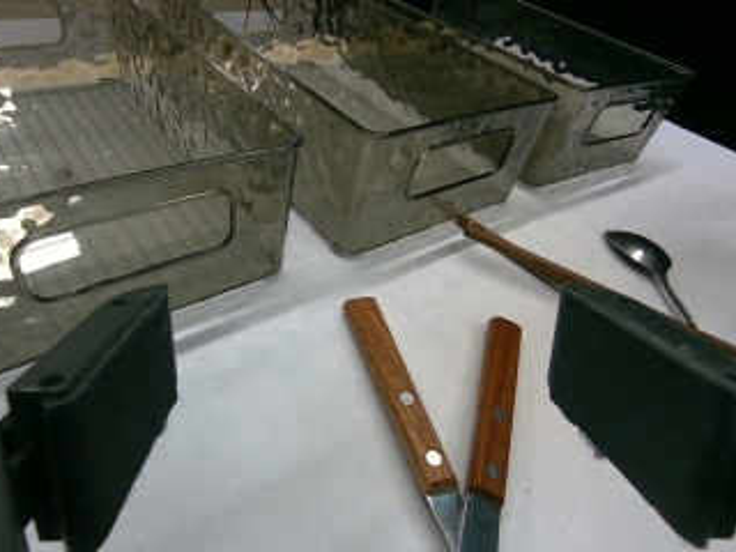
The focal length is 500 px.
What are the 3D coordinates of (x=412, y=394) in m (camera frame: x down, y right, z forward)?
(0.049, 0.018, 0.207)

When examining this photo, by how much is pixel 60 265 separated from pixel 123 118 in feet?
0.522

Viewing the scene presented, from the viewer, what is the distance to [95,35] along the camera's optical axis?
0.358 metres

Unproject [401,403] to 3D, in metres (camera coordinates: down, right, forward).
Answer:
(0.051, 0.013, 0.202)

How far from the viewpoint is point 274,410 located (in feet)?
0.658

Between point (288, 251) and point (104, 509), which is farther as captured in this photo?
point (288, 251)

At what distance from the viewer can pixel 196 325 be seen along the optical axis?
0.732 feet

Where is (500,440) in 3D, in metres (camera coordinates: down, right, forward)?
(0.064, 0.051, 0.198)

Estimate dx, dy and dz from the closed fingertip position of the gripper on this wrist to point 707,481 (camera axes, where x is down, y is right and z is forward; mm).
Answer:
(19, 45, -45)

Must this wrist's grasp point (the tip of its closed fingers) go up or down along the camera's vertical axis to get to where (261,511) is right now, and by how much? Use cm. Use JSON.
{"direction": "down", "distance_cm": 7.4}

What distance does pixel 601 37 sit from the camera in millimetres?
453

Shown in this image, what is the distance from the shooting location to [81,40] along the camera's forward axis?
0.354 metres

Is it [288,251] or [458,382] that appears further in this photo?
[288,251]

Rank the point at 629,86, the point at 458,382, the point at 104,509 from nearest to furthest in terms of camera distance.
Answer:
1. the point at 104,509
2. the point at 458,382
3. the point at 629,86

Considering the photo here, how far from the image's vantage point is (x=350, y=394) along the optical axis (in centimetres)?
21.5

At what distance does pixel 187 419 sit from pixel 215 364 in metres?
0.028

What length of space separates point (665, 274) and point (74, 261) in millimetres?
341

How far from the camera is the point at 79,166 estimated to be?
0.960 feet

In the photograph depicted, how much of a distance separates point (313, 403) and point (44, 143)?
9.86 inches

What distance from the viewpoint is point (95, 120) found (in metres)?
0.335

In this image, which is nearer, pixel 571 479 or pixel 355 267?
pixel 571 479

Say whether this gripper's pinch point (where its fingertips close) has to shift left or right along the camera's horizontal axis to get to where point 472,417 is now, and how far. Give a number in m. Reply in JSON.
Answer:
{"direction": "right", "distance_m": 0.045}

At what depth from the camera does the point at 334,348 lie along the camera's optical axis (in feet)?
0.758

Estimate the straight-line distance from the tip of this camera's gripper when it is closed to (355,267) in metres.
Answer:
0.163

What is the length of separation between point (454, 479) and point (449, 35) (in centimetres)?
32.7

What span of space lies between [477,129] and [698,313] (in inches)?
6.75

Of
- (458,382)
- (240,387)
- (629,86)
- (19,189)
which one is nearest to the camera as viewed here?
(240,387)
